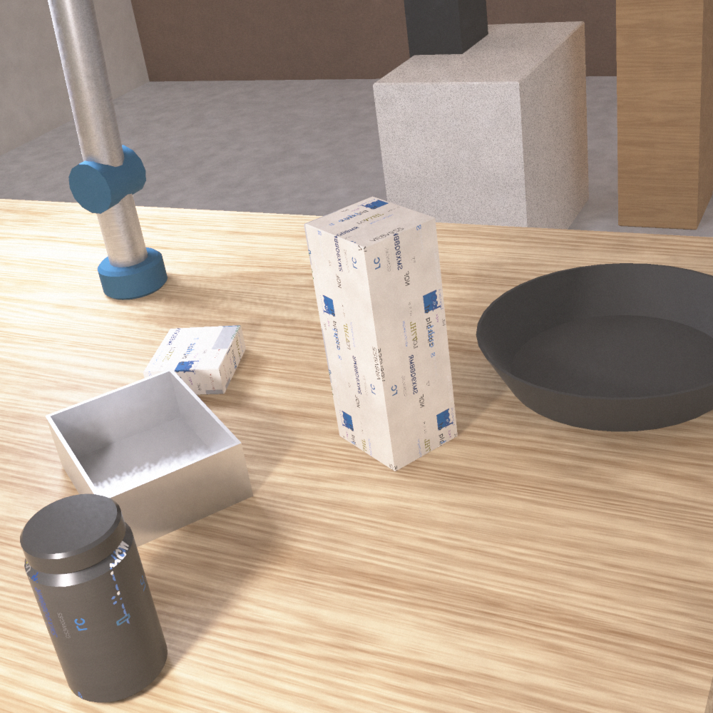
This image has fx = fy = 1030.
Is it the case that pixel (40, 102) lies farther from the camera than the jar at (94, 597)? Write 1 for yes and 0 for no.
1

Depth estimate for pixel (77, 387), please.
99.7 cm

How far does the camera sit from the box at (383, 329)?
75.1 cm

